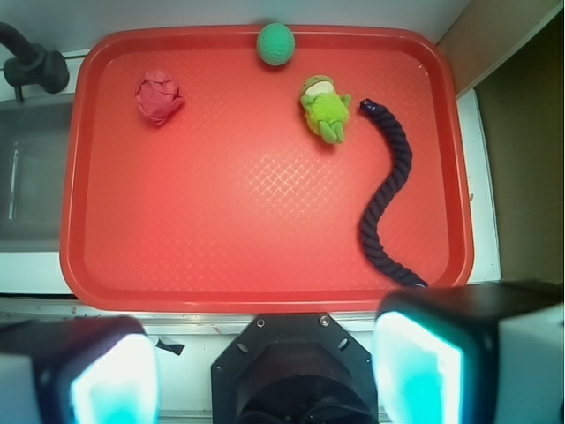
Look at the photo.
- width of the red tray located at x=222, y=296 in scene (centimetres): 25.8
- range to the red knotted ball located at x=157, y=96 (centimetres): 27.6
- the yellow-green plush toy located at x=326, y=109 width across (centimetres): 4.8
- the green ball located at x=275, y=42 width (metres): 0.040
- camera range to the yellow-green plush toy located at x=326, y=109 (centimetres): 28.3
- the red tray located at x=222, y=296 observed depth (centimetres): 28.3
